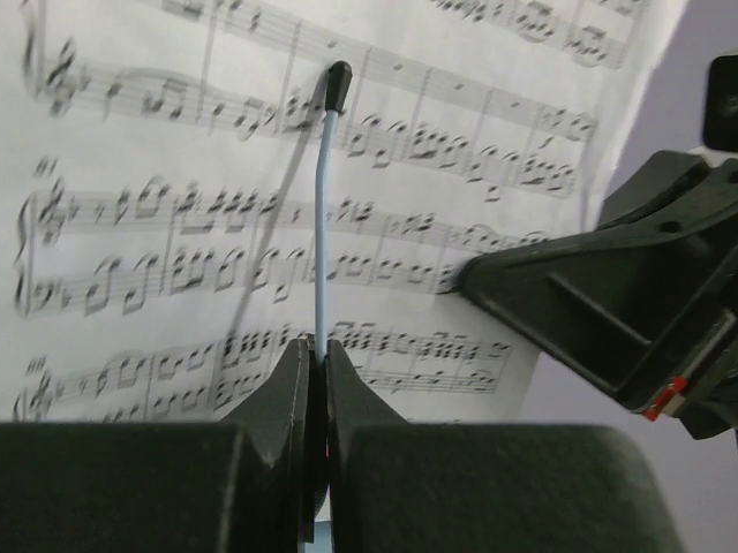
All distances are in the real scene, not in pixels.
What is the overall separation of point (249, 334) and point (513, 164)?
0.10m

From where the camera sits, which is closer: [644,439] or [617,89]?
[617,89]

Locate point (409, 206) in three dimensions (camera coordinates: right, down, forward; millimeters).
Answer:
(13, -22, 162)

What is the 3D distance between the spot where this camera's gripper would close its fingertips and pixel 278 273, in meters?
0.03

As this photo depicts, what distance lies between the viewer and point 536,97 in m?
0.16

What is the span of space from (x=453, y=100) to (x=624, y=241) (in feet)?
0.27

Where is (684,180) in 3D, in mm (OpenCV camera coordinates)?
(124, -38, 207)

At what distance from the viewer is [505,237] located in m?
0.18

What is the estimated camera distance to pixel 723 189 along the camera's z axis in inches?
7.59

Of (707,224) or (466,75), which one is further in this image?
(707,224)

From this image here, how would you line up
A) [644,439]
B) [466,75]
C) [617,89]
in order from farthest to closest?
1. [644,439]
2. [617,89]
3. [466,75]

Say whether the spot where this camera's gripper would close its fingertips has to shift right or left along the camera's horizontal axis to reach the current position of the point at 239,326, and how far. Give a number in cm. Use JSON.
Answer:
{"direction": "left", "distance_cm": 2.7}

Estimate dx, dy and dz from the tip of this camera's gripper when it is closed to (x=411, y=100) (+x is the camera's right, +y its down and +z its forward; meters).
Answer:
(0.027, -0.073, 0.002)

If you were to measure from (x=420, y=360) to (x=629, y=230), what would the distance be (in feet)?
0.29

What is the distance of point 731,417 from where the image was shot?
0.26 metres

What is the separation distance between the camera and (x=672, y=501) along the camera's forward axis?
0.72 meters

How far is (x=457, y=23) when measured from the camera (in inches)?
5.93

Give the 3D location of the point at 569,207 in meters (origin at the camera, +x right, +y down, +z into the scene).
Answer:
(0.071, -0.025, 0.184)

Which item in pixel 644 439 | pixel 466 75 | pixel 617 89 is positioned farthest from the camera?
pixel 644 439

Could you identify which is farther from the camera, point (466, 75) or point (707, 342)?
point (707, 342)

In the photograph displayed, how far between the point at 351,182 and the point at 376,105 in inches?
0.94

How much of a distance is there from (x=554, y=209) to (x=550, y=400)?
676mm

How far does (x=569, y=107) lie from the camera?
6.63 inches

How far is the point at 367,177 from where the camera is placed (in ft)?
0.51

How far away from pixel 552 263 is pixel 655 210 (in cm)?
5.4

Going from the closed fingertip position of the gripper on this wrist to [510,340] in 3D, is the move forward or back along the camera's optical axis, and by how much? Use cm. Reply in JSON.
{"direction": "forward", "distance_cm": 4.7}

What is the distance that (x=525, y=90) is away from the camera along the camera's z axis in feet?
0.53
